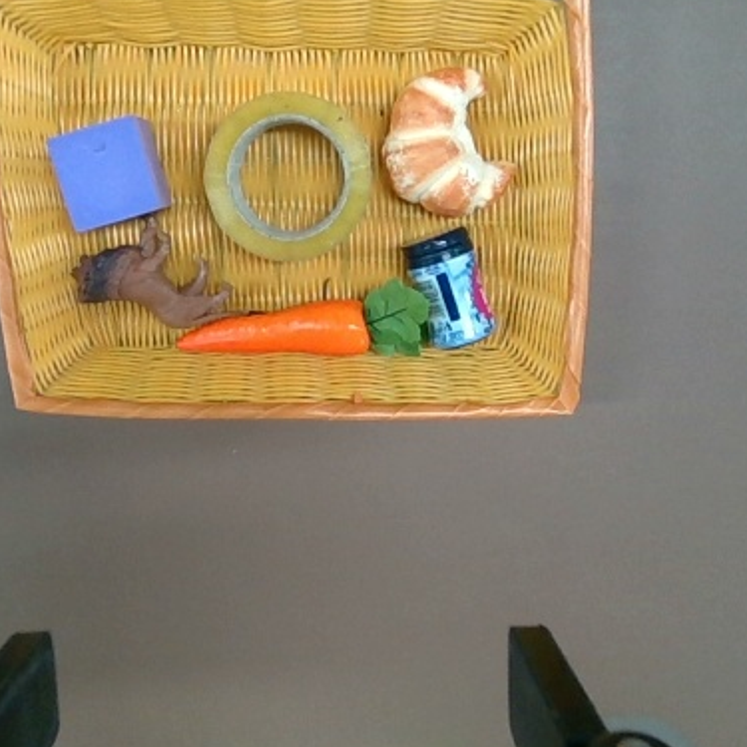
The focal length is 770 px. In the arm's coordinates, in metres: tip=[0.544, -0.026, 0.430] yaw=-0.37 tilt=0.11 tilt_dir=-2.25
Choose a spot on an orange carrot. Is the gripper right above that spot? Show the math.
Orange carrot: at (327, 327)
Where the gripper would land: (333, 324)
Gap right in the picture ≈ -0.004 m
Gap up in the picture ≈ -0.001 m
Picture right, in the arm's axes = (cos(yaw), sin(yaw)) = (cos(-0.37), sin(-0.37)) = (0.932, -0.362)
Picture up, in the arm's axes = (-sin(yaw), cos(yaw)) = (0.362, 0.932)
Move = gap right · picture right + gap up · picture up = -0.004 · (0.932, -0.362) + (-0.001) · (0.362, 0.932) = (-0.004, 0.001) m
Target = tip + move = (0.544, -0.026) + (-0.004, 0.001) = (0.540, -0.025) m
Distance to move = √((-0.004)² + 0.001²) = 0.004 m
Lined up (within 0.02 m)? 0.004 < 0.02, so yes
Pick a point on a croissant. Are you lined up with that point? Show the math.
Croissant: at (439, 172)
Where the gripper would land: (333, 324)
Gap right in the picture ≈ 0.072 m
Gap up in the picture ≈ 0.104 m
Picture right, in the arm's axes = (cos(yaw), sin(yaw)) = (cos(-0.37), sin(-0.37)) = (0.932, -0.362)
Picture up, in the arm's axes = (-sin(yaw), cos(yaw)) = (0.362, 0.932)
Move = gap right · picture right + gap up · picture up = 0.072 · (0.932, -0.362) + 0.104 · (0.362, 0.932) = (0.105, 0.071) m
Target = tip + move = (0.544, -0.026) + (0.105, 0.071) = (0.649, 0.045) m
Distance to move = √(0.105² + 0.071²) = 0.127 m
Lined up (within 0.02 m)? 0.127 ≥ 0.02, so no
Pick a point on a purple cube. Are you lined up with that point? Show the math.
Purple cube: at (112, 176)
Where the gripper would land: (333, 324)
Gap right in the picture ≈ -0.139 m
Gap up in the picture ≈ 0.104 m
Picture right, in the arm's axes = (cos(yaw), sin(yaw)) = (cos(-0.37), sin(-0.37)) = (0.932, -0.362)
Picture up, in the arm's axes = (-sin(yaw), cos(yaw)) = (0.362, 0.932)
Move = gap right · picture right + gap up · picture up = -0.139 · (0.932, -0.362) + 0.104 · (0.362, 0.932) = (-0.092, 0.147) m
Target = tip + move = (0.544, -0.026) + (-0.092, 0.147) = (0.452, 0.121) m
Distance to move = √((-0.092)² + 0.147²) = 0.173 m
Lined up (within 0.02 m)? 0.173 ≥ 0.02, so no
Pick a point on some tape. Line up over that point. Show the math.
Tape: at (279, 108)
Where the gripper would land: (333, 324)
Gap right in the picture ≈ -0.035 m
Gap up in the picture ≈ 0.147 m
Picture right, in the arm's axes = (cos(yaw), sin(yaw)) = (cos(-0.37), sin(-0.37)) = (0.932, -0.362)
Picture up, in the arm's axes = (-sin(yaw), cos(yaw)) = (0.362, 0.932)
Move = gap right · picture right + gap up · picture up = -0.035 · (0.932, -0.362) + 0.147 · (0.362, 0.932) = (0.021, 0.150) m
Target = tip + move = (0.544, -0.026) + (0.021, 0.150) = (0.565, 0.124) m
Distance to move = √(0.021² + 0.150²) = 0.151 m
Lined up already (within 0.02 m)? 0.151 ≥ 0.02, so no
